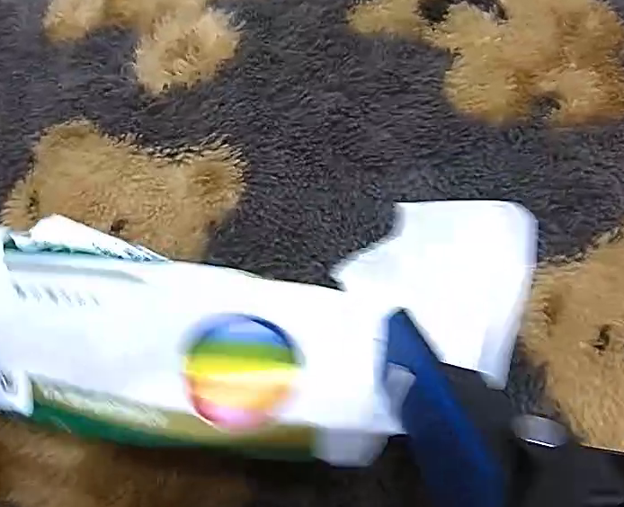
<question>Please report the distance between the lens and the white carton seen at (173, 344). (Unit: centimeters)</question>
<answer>~9.8 cm</answer>
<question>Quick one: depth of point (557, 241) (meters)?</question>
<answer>~0.143 m</answer>
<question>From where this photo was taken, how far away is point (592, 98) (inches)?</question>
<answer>~6.5 in</answer>
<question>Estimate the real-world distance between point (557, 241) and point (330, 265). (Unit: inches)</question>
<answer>~2.5 in</answer>
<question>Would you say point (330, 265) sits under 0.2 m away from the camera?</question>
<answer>yes</answer>
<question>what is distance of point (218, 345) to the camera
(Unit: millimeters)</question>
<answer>~98 mm</answer>
